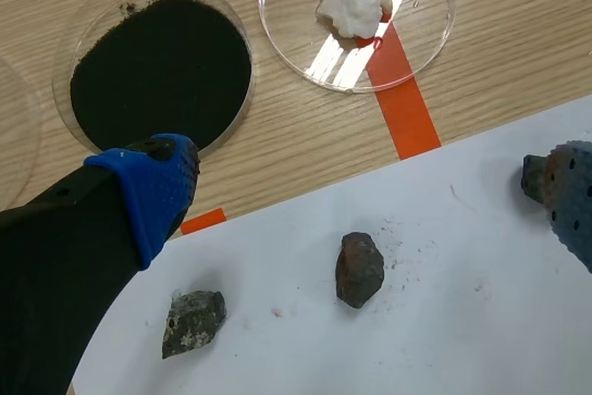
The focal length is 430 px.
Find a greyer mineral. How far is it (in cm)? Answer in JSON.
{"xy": [194, 321], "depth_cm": 15.9}
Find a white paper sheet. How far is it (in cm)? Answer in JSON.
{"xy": [460, 341], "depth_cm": 17.9}
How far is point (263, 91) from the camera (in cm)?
19.6
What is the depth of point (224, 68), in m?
0.19
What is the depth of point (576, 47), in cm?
20.2
